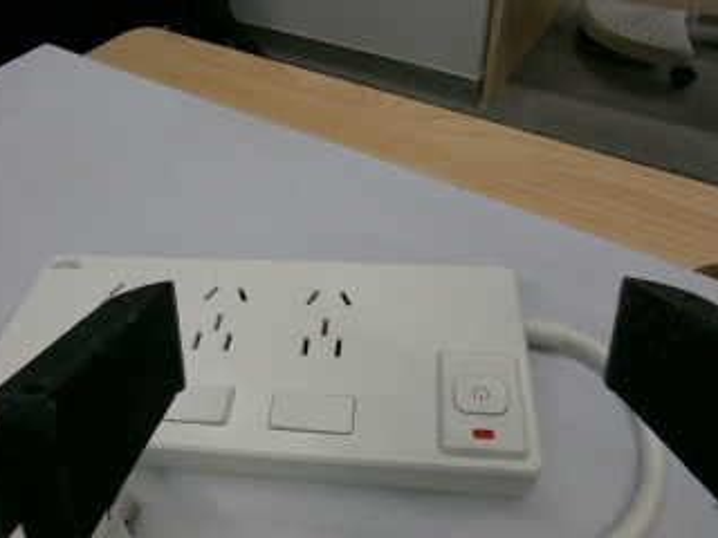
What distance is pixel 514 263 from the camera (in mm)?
237

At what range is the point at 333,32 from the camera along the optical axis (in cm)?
150.0

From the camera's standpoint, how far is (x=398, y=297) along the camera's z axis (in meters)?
0.199

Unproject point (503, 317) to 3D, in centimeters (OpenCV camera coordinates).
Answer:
(5.6, 1.9, 18.9)

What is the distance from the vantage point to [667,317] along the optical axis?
8.3cm

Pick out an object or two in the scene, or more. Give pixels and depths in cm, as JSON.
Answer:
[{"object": "strip", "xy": [326, 326], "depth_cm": 19.4}]

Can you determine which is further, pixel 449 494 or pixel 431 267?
pixel 431 267

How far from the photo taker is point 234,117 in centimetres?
33.6

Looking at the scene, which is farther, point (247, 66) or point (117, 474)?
point (247, 66)

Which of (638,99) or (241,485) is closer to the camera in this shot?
(241,485)

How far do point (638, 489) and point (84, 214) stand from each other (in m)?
0.302

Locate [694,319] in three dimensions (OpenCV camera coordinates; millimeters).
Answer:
(53, 8, 78)

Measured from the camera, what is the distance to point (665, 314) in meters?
0.083

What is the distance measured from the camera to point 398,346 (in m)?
0.184

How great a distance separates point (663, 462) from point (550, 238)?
11.3 centimetres

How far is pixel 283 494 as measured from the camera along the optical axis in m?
0.175

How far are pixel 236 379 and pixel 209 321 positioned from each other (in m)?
0.030

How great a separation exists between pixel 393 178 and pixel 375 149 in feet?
0.204
